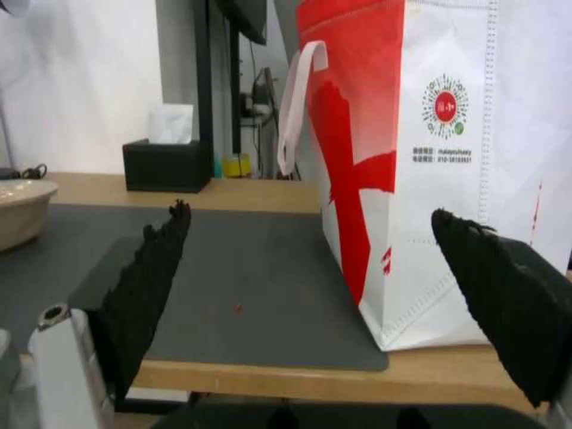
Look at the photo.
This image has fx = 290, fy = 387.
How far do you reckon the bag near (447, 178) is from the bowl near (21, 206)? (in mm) 620 mm.
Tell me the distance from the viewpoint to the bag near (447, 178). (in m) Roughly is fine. 0.29 m.
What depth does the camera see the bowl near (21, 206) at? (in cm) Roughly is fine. 47 cm.
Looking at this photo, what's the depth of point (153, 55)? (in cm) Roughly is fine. 87 cm.
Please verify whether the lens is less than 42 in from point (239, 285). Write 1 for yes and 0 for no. 1
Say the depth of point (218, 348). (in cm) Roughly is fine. 33 cm.
